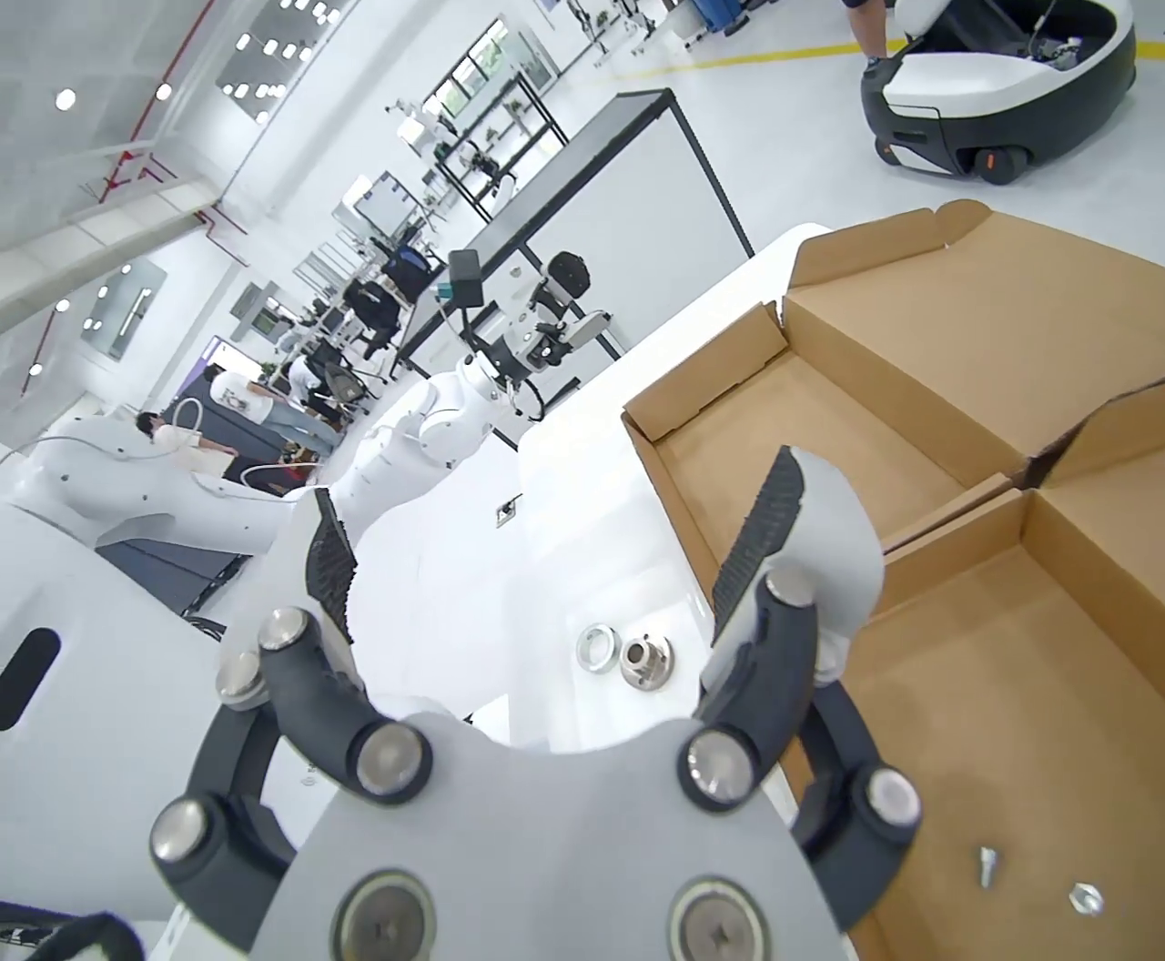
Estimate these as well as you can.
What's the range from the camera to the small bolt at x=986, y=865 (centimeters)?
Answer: 20.3cm
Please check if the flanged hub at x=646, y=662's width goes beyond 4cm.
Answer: yes
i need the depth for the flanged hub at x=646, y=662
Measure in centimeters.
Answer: 39.7cm
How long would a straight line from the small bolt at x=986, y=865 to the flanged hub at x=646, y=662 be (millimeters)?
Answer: 252mm
